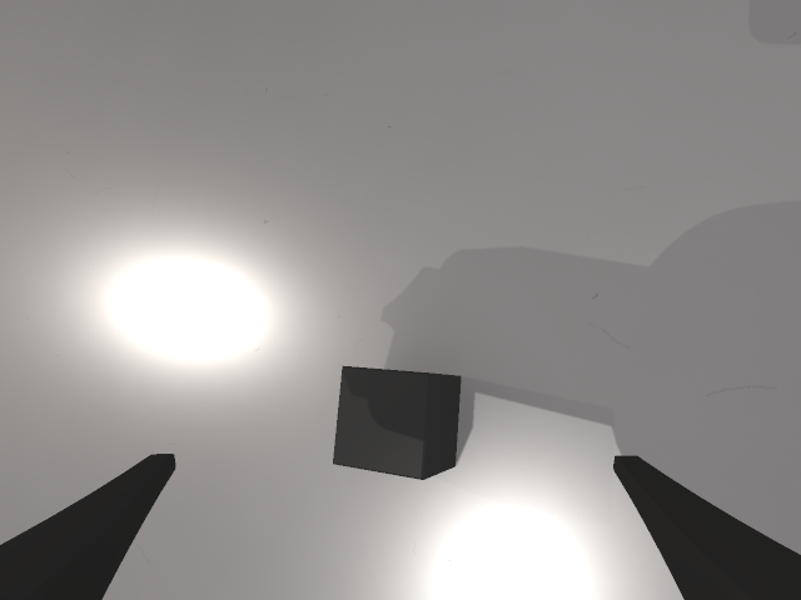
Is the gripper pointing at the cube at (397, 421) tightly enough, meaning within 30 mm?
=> yes
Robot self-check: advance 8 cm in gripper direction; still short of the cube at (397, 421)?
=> no
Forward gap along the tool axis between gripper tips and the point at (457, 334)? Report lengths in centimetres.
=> 7.8 cm
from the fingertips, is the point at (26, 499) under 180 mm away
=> no
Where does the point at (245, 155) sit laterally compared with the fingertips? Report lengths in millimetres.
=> left 78 mm
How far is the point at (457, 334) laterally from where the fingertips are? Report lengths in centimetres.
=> right 2.4 cm
